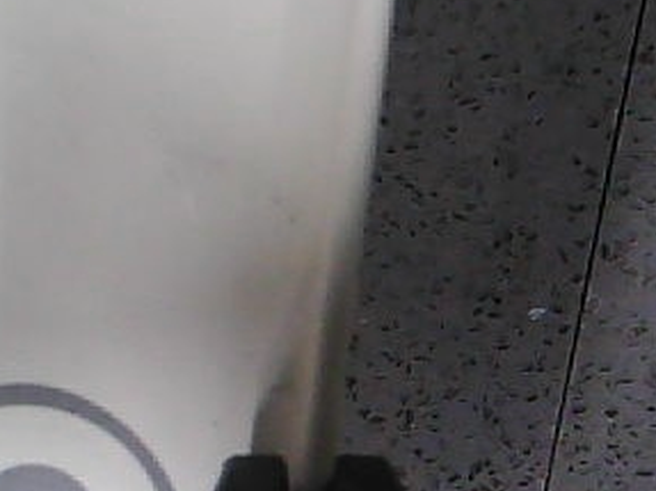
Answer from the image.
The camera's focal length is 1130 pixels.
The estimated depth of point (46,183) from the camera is 13 centimetres.
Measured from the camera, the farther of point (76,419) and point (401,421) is point (401,421).
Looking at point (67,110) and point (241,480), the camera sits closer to point (241,480).
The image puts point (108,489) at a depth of 13 centimetres.
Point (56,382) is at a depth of 13 centimetres.
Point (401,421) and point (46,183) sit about 15 centimetres from each other.
